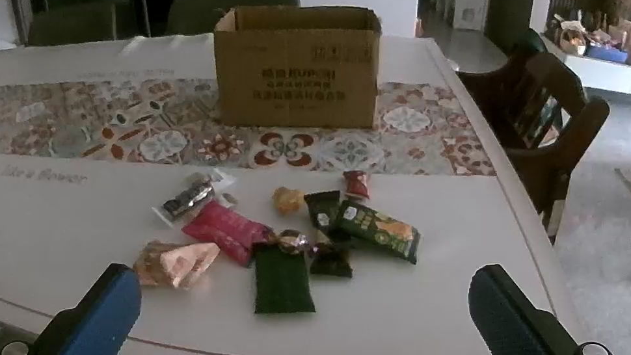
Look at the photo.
Q1. Suppose the pink packet at 221,226 was accidentally set down in the dark green packet at 391,235's spot. To return it, should it go right or left in this view?
A1. Left.

Q2. Which piece, left or right, would the dark green packet at 391,235 land in if the picture were sliced top to bottom at a point between the pink packet at 221,226 and the dark green packet at 391,235?
A2. Right.

